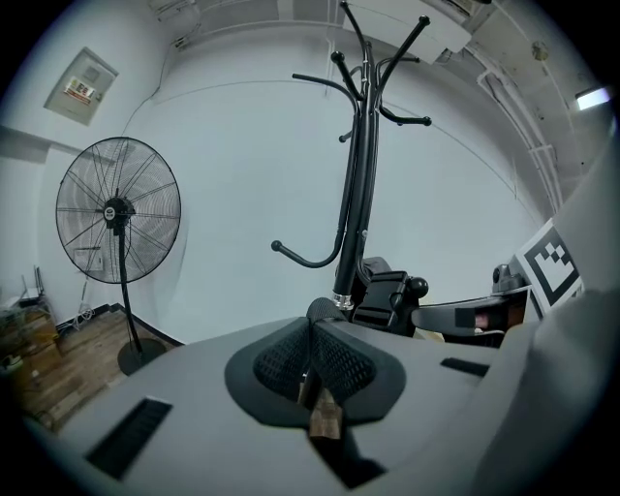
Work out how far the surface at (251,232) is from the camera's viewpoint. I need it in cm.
around 81.7cm
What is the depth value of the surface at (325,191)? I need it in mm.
around 822mm
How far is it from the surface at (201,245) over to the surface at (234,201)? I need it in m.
around 0.355m
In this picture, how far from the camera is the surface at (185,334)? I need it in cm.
around 86.3cm
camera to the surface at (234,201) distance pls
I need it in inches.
around 31.5in
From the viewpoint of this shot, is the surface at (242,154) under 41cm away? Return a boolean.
false
